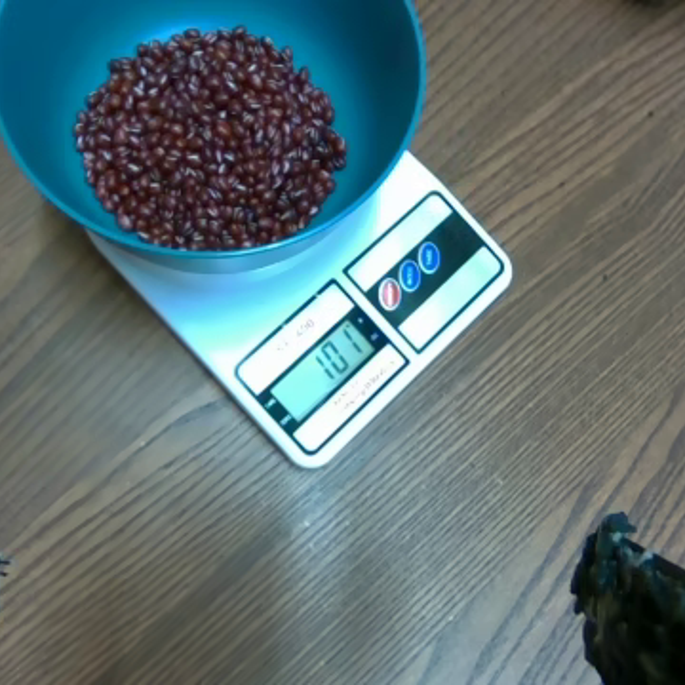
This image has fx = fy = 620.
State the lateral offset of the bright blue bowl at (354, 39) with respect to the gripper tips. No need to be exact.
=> 3 centimeters to the right
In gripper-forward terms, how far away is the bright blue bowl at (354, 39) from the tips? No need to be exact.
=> 25 centimeters
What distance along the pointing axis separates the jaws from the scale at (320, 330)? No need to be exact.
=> 20 centimeters
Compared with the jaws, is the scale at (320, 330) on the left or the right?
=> right
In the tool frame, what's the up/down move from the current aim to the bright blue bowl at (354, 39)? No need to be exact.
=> 7 centimeters up
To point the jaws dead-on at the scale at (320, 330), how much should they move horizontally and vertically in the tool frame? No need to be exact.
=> 1 centimeter to the right / 5 centimeters down
